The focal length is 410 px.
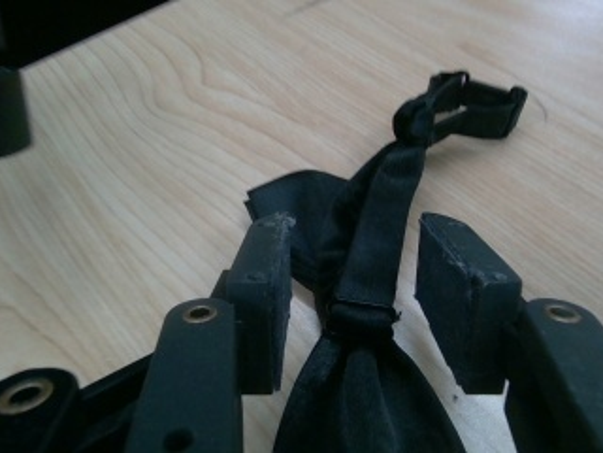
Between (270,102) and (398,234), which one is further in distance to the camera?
(270,102)

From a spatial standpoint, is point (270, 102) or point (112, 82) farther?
point (112, 82)

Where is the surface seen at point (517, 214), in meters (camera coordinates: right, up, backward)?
(0.074, 0.004, -0.136)

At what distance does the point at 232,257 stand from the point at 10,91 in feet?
0.25

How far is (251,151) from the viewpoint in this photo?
171mm

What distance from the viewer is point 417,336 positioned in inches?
4.50

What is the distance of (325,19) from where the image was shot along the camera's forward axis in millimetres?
225

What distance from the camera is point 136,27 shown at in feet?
0.81

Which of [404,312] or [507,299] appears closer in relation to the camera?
[507,299]

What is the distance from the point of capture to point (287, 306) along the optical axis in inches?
3.69

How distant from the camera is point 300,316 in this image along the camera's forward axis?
0.12 m

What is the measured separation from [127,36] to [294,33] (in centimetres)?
10.0

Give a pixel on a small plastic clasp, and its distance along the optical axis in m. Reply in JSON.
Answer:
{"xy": [460, 99], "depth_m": 0.151}

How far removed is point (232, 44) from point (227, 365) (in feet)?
0.67

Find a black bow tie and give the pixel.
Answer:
(349, 378)

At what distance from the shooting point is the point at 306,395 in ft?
0.27

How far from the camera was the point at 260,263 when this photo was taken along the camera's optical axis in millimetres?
79

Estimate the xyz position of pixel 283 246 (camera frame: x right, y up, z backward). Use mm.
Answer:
(-4, -4, -88)

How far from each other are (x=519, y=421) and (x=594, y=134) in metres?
0.13
